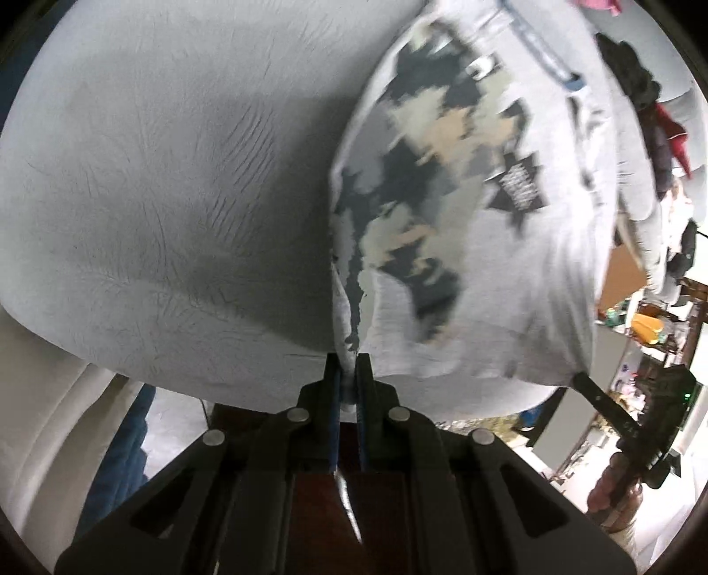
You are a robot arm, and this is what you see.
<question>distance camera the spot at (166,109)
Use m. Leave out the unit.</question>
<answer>0.084</answer>
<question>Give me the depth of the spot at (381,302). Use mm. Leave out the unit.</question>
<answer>124</answer>
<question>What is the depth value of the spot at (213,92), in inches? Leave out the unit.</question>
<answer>3.4</answer>
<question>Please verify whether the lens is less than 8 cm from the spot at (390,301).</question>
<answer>no</answer>
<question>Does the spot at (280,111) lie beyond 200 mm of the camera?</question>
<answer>no</answer>
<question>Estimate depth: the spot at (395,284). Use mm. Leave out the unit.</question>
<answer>123</answer>
